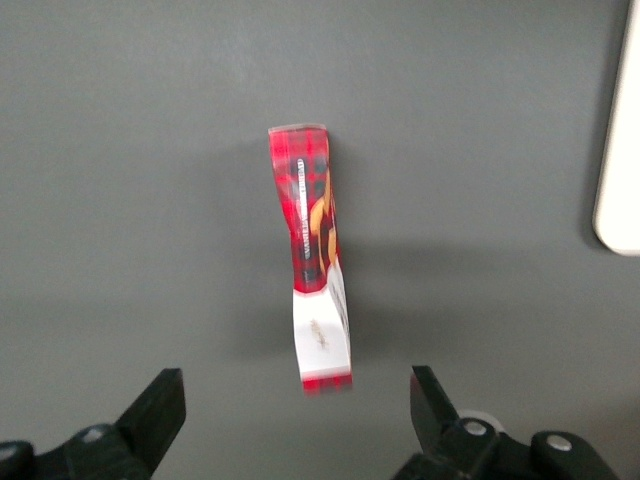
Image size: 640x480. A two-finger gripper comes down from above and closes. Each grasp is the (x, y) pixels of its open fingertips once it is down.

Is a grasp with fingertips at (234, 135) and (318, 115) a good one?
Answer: No

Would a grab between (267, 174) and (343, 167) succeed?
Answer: No

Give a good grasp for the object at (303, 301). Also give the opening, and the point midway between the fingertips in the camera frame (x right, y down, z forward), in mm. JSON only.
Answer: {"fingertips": [[281, 263], [342, 256]], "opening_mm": 53, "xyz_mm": [-9, 13, 339]}

